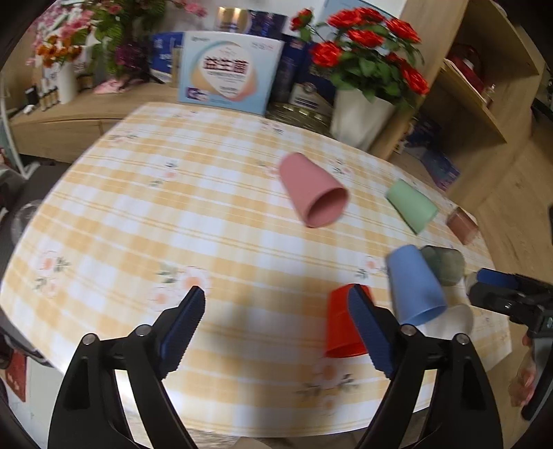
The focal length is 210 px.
Q1. Estimate the pink cup seen at (311, 187)'s real width, not how big it looks in the image. Tell me briefly.
A1. I'd estimate 6.5 cm.

Q2. If you measured from the camera, would the white-blue box seen at (229, 70) or the pink cup seen at (311, 187) be closer? Tell me briefly.
A2. The pink cup sits closer.

Q3. What's the straight distance from the rose pot seen at (358, 119) over to the pink cup seen at (311, 187)? Tell me briefly.
A3. roughly 35.4 cm

Q4. Sanity check: how long is the pink cup seen at (311, 187) really? Tell me briefly.
A4. About 11.7 cm.

